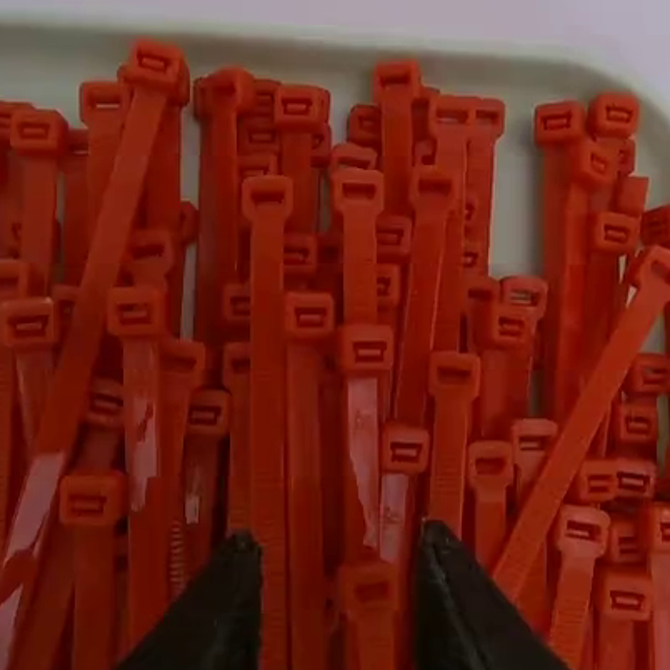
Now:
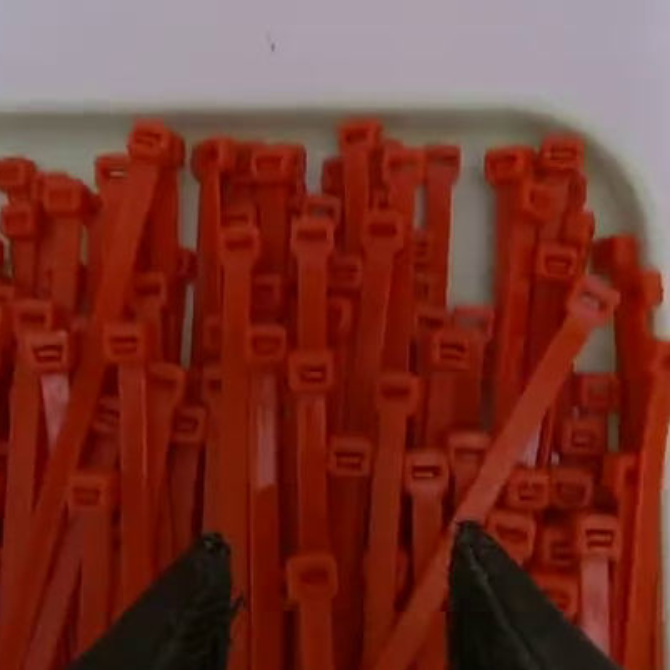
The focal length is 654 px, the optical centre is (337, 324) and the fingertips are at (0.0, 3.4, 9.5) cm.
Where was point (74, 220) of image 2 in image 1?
[48, 162]
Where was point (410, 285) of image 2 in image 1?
[461, 252]
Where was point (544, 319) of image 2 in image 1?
[598, 293]
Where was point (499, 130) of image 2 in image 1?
[544, 85]
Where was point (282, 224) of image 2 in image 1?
[310, 177]
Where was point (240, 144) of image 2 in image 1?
[256, 80]
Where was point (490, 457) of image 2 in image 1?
[559, 446]
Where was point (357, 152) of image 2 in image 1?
[397, 98]
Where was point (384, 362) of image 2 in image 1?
[436, 339]
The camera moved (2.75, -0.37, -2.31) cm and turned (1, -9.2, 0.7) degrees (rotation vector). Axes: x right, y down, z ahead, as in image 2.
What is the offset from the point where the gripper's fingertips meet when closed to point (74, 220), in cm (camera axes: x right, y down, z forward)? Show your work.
Same point in image 1: (48, 162)
Lens distortion: small
Corrected for the turn = (48, 162) rotated by (-1, 9.2, -0.7) degrees = (165, 185)
Disparity in x = 165 - 74 = 91 px
Pixels from centre = 165 - 337 = -172 px
Depth = (focal length * move right - pixels from centre * move ahead) / disparity = (654 * 2.75 - (-172) * (-2.31)) / 91 = (1798.5 - 397.32) / 91 = 1401.18 / 91 = 15.4 cm
Right of the camera = (x - centre x) * depth / focal length = (74 - 337) * 15.4 / 654 = -6.2 cm
Down from the camera = (y - centre y) * depth / focal length = (220 - 324) * 15.4 / 654 = -2.4 cm
Offset = (right, down, depth) - fingertips = (-6.2, -2.4, 15.4) - (0.0, 3.4, 9.5) = (-6.2, -5.8, 5.9) cm
Is that point where the fingertips would close? no
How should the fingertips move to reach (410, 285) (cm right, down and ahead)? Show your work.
Same point in image 1: (461, 252)
Lens distortion: small
Corrected for the turn = (461, 252) rotated by (-1, 9.2, -0.7) degrees = (573, 258)
Disparity in x = 573 - 410 = 163 px
Pixels from centre = 573 - 337 = 236 px
Depth = (focal length * move right - pixels from centre * move ahead) / disparity = (654 * 2.75 - 236 * (-2.31)) / 163 = (1798.5 - (-545.16)) / 163 = 2343.66 / 163 = 14.4 cm
Right of the camera = (x - centre x) * depth / focal length = (410 - 337) * 14.4 / 654 = 1.6 cm
Down from the camera = (y - centre y) * depth / focal length = (285 - 324) * 14.4 / 654 = -0.9 cm
Offset = (right, down, depth) - fingertips = (1.6, -0.9, 14.4) - (0.0, 3.4, 9.5) = (1.6, -4.3, 4.9) cm
Is that point where the fingertips would close? no
